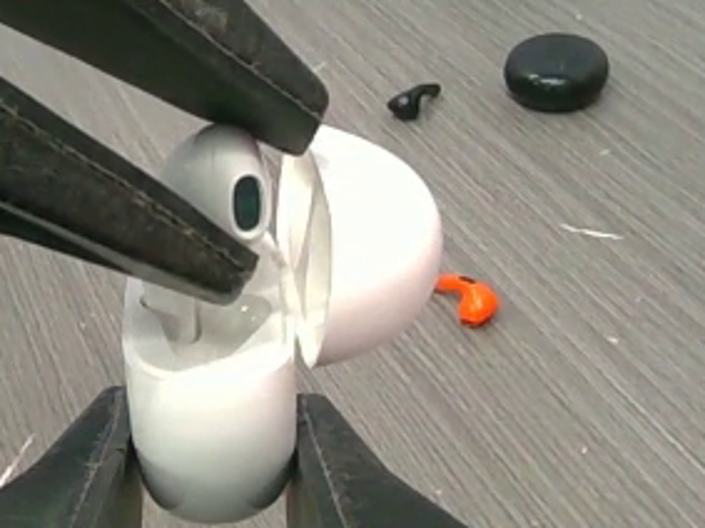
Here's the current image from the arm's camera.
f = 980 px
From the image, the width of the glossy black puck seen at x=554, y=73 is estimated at 1.9 in.
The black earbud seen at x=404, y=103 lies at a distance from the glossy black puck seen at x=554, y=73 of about 2.8 in.
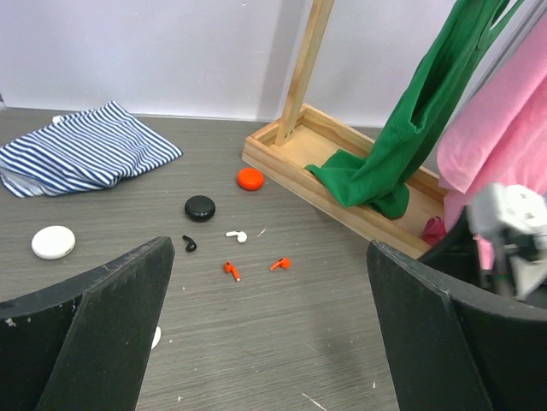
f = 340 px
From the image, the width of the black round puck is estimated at 1.8 in.
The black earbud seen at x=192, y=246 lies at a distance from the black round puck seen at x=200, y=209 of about 2.6 in.
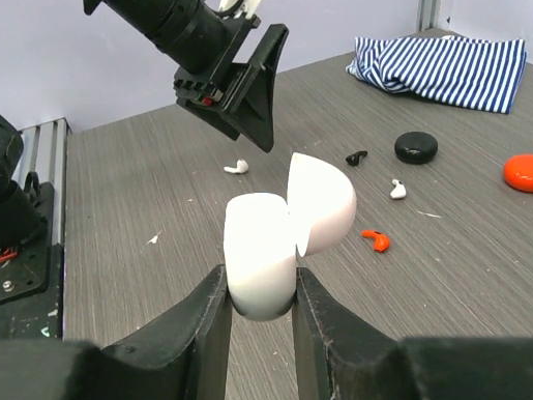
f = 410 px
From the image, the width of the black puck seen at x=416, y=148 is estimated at 1.8 in.
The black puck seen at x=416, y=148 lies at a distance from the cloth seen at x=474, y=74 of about 8.5 in.
